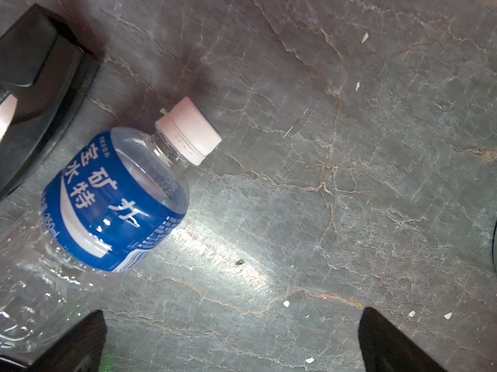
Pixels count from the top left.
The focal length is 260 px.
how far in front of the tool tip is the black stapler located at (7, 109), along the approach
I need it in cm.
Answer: 7.1
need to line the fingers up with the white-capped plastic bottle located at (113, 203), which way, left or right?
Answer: left
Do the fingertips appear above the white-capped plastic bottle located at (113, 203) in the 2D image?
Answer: no
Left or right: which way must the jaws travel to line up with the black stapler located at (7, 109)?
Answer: left
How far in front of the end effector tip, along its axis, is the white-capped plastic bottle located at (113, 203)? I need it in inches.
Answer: 1.4
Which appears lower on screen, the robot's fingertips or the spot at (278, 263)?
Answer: the robot's fingertips
